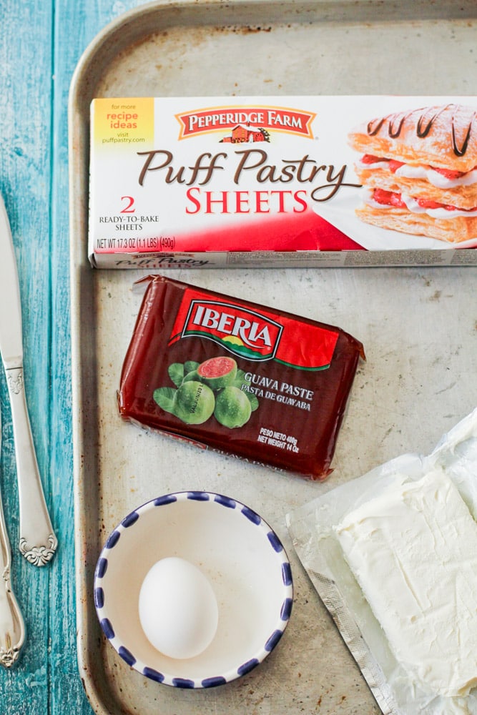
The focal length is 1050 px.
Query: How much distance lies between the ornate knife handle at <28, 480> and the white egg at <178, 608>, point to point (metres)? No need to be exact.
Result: 0.14 metres
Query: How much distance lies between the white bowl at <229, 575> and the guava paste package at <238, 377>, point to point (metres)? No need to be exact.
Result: 0.12 metres
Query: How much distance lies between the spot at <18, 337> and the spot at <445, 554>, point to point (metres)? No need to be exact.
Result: 0.29 metres
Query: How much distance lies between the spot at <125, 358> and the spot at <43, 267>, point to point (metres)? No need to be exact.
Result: 0.10 metres
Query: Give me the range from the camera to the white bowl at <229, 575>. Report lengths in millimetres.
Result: 616 millimetres
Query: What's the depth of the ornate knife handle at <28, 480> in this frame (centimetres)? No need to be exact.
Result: 65 centimetres
